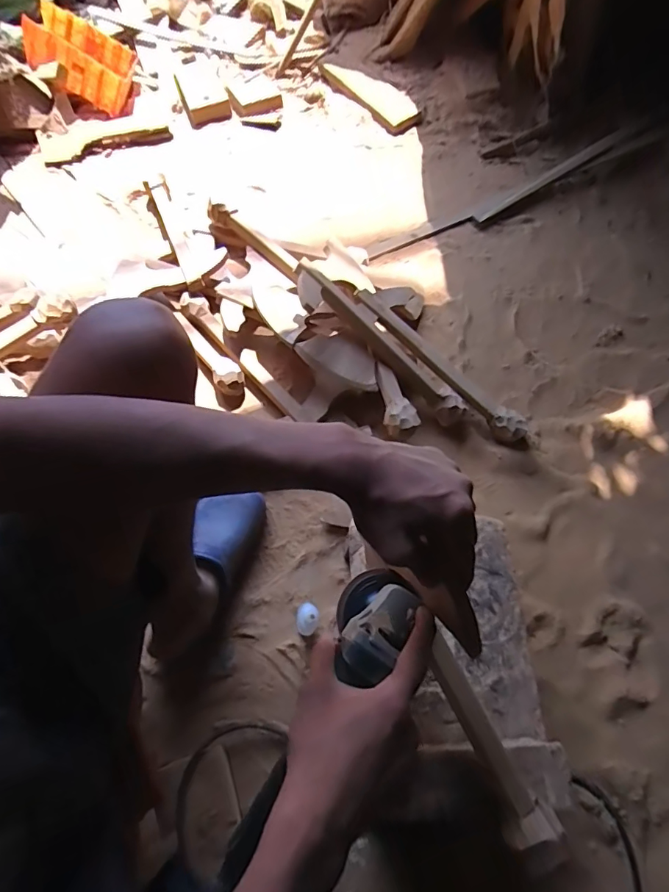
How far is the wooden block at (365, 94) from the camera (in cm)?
120.2
